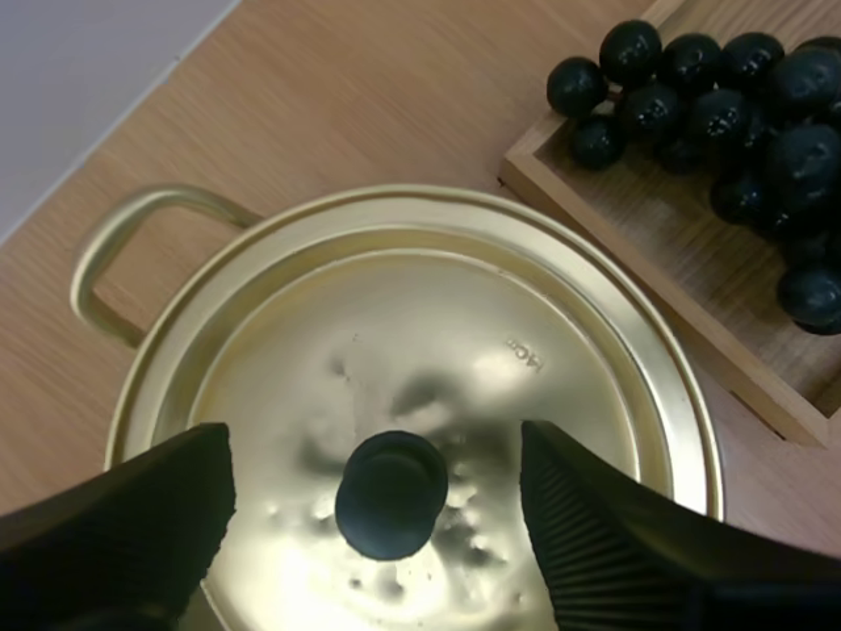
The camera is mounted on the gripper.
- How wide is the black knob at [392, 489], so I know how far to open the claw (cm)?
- 2.5 centimetres.
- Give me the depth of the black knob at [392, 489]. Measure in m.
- 0.116 metres.
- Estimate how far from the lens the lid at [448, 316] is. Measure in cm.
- 14.9 centimetres.
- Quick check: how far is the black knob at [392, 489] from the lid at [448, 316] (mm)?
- 53 millimetres.
